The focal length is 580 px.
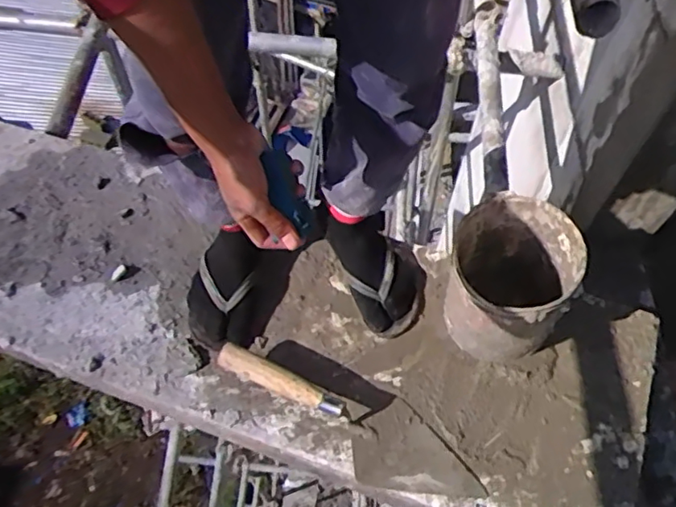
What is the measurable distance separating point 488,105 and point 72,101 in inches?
36.77

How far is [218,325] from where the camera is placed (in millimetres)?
908

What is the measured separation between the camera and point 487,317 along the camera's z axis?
77.6 centimetres

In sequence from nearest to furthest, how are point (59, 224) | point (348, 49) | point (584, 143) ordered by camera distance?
1. point (348, 49)
2. point (59, 224)
3. point (584, 143)

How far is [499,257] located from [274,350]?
0.398 m

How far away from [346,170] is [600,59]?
2.209 feet

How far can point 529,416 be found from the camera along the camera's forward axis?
0.855 meters

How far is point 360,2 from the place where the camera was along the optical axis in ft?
1.851

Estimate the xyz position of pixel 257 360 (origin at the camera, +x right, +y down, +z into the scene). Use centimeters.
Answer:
(-11.5, 15.3, 83.0)

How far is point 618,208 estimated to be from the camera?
1.128m

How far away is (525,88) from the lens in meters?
1.745

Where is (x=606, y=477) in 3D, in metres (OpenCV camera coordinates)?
(0.372, 0.311, 0.809)

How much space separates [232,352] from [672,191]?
2.842 feet

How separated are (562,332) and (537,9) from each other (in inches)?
43.71

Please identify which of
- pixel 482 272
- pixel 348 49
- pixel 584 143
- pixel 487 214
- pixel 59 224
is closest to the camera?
pixel 348 49

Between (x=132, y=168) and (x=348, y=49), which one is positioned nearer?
(x=348, y=49)

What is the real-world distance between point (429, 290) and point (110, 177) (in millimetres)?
626

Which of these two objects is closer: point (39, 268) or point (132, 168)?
point (39, 268)

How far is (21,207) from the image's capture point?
106.6 cm

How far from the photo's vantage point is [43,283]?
97.9 cm

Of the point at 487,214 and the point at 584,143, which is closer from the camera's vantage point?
the point at 487,214

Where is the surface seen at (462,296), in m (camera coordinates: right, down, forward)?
(0.170, 0.059, 0.798)

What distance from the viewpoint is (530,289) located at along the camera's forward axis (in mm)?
947
